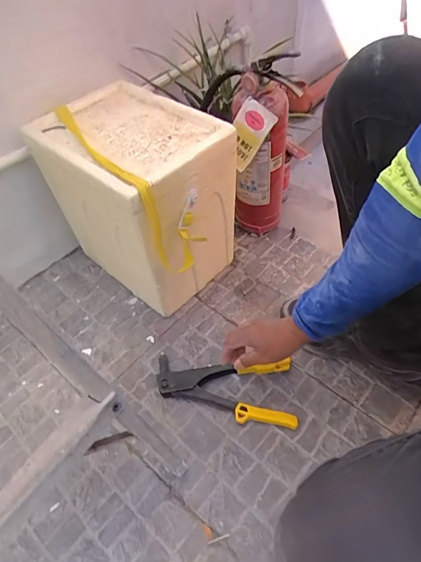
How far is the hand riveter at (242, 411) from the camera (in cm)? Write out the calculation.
Edges: (158, 365), (289, 369)
Actual span ≈ 24.0 cm
Span in pixels = √((289 - 158)² + (369 - 365)²) = 131 px
Focal length ≈ 370 px
Distance = focal length · actual span / span in pixels = 370 · 24.0 / 131 = 67.8 cm
